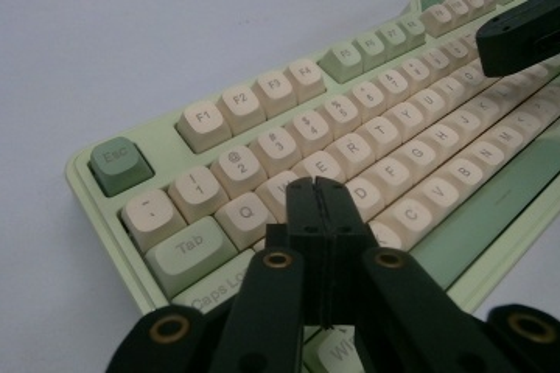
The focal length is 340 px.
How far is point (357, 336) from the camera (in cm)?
7.6
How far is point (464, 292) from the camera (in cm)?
12.3
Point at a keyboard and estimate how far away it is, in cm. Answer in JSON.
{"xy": [462, 151], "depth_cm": 16.2}
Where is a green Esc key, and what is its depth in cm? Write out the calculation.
Location: (122, 168)
Endpoints: (94, 176), (140, 153)
Span in pixels = sqrt((140 - 94)^2 + (176 - 153)^2) = 51 px
Real span: about 1.9 cm
Distance from the camera = focal length * real span / span in pixels = 340 * 1.9 / 51 = 12.7 cm
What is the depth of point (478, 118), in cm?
16.9
